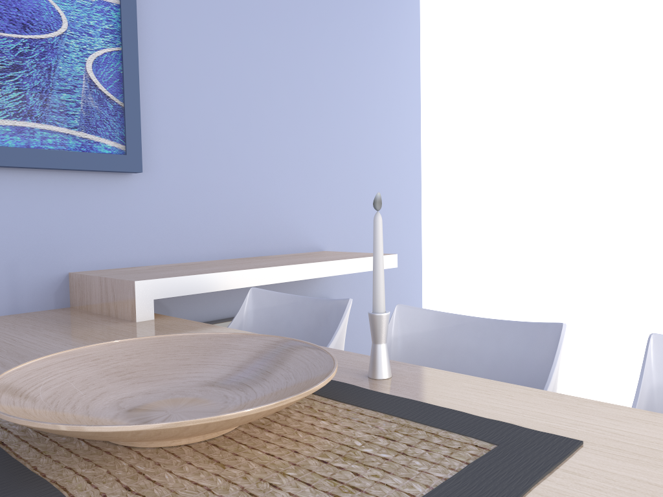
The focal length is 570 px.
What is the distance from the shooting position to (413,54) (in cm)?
347

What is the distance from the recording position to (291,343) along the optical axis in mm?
1031

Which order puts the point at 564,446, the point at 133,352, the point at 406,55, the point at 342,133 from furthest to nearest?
1. the point at 406,55
2. the point at 342,133
3. the point at 133,352
4. the point at 564,446

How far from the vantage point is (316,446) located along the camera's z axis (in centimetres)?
76

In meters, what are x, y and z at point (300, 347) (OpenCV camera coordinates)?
(-0.05, 0.17, 1.00)

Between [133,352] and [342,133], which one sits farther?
[342,133]

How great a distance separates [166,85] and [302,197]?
2.81 ft

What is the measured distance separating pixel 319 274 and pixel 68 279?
91 cm

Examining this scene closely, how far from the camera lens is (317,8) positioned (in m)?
2.86

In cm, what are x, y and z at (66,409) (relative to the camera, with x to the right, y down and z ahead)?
(-38, 23, 82)

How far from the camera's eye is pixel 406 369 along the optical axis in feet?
3.70

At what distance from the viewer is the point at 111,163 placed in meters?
2.03

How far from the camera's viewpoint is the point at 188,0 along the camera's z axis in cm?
232

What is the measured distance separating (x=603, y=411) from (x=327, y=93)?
2347 mm

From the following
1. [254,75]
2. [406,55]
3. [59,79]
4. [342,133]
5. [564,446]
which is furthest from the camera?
[406,55]

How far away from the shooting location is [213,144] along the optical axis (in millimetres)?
2430

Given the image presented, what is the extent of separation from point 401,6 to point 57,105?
2.20 m

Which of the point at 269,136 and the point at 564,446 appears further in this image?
the point at 269,136

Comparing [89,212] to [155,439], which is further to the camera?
[89,212]

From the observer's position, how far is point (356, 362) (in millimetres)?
1196

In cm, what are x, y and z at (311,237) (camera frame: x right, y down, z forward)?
(-10, -6, 288)

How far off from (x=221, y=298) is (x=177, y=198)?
0.47 metres

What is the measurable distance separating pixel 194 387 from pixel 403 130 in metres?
2.71
